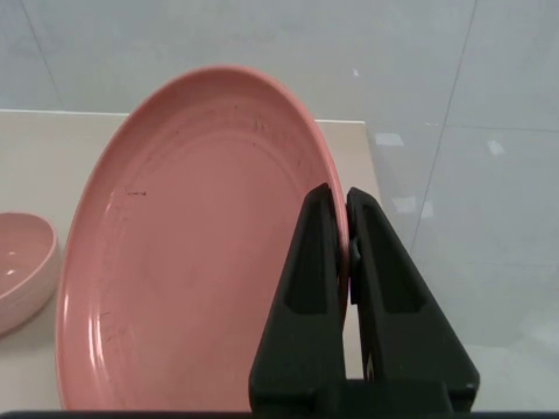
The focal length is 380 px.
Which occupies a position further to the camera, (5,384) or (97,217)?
(5,384)

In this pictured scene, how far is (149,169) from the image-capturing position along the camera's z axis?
18.0 centimetres

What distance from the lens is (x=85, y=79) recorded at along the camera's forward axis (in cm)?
76.6

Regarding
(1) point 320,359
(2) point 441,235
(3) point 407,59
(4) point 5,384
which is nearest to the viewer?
(1) point 320,359

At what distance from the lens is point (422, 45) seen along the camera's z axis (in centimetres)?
60.1

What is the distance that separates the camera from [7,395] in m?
0.337

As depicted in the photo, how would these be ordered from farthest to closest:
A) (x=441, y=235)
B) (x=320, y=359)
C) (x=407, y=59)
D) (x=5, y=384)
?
(x=441, y=235) → (x=407, y=59) → (x=5, y=384) → (x=320, y=359)

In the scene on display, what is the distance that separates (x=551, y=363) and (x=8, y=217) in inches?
52.97

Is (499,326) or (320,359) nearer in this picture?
(320,359)

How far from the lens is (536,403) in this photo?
98.4 cm

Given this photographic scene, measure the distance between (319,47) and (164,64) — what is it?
29.0 cm

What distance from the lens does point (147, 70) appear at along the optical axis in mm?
734

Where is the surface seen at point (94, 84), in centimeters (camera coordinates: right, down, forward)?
(-35.7, -24.4, 77.0)

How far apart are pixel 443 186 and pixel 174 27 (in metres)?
0.595

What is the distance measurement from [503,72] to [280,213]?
64.4 cm

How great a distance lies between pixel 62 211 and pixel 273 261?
0.493 metres

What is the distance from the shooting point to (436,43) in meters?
0.595

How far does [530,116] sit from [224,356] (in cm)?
72.9

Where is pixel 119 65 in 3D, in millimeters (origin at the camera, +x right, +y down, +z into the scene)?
(-299, -270, 739)

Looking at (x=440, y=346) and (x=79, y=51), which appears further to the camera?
(x=79, y=51)

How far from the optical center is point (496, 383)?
103.7 centimetres

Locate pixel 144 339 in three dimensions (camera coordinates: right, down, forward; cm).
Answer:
(-5.8, 5.7, 17.1)

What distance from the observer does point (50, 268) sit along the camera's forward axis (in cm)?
37.1
